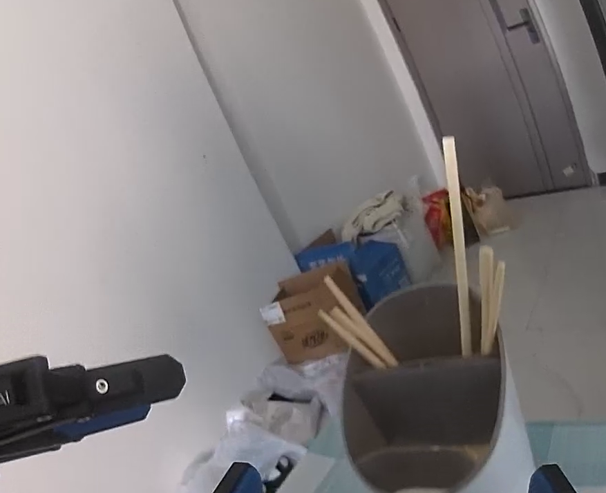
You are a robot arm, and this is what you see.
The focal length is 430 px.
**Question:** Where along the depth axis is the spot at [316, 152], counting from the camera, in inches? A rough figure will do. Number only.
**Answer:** 70

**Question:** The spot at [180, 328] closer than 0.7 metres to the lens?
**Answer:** no

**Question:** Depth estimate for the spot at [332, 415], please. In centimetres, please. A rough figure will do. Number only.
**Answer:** 108

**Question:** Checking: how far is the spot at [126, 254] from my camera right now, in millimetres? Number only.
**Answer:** 1102

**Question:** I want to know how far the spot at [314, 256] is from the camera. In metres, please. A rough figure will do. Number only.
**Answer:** 1.50

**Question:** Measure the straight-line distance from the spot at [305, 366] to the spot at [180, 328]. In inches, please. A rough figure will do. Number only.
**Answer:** 16

